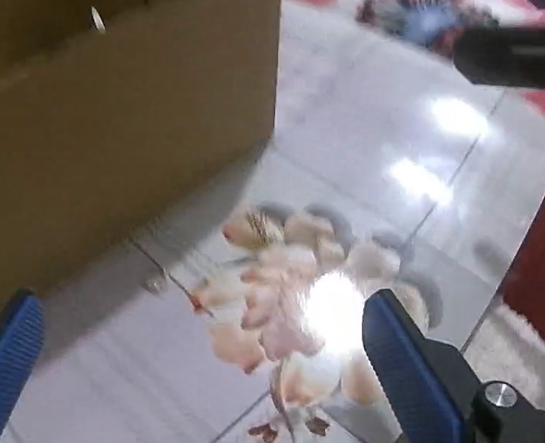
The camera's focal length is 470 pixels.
Report the depth value at pixel (323, 422). Answer in cm. Return JSON.
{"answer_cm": 17.4}
Pixel (129, 361) to pixel (57, 373), how far in cm? Return JSON.
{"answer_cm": 3.2}
Ranking pixel (327, 199) and pixel (129, 361) by distance from the camera, which comes out farther? Return JSON.
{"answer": "pixel (327, 199)"}
What's the distance between pixel (323, 422) and pixel (133, 376) in cm? Return JSON.
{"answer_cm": 7.9}
Who's closer to the camera, pixel (452, 25) or pixel (251, 240)? Return JSON.
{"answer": "pixel (251, 240)"}
How far is pixel (57, 373) from me, looking through this camera in cm? Return JSON.
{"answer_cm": 17.7}
Along the viewing direction, how far away is pixel (133, 376) in cm? Return JSON.
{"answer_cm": 18.1}
